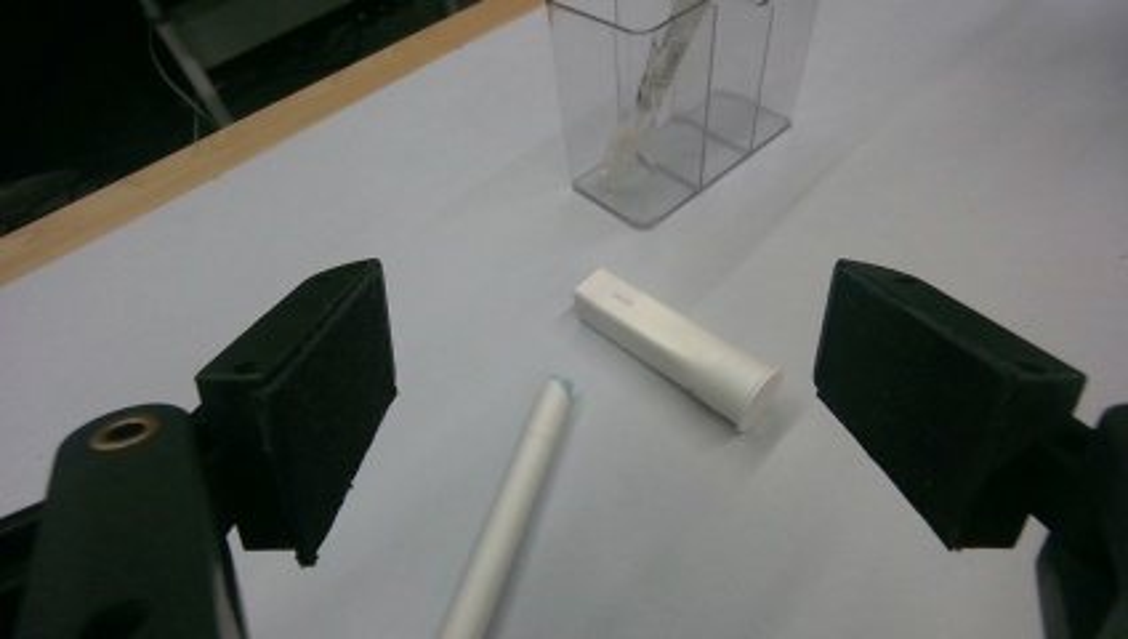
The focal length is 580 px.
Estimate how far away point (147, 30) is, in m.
1.408
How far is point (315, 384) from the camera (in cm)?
7.8
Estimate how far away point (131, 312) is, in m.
0.309
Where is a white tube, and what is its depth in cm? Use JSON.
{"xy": [735, 382], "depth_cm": 21.0}
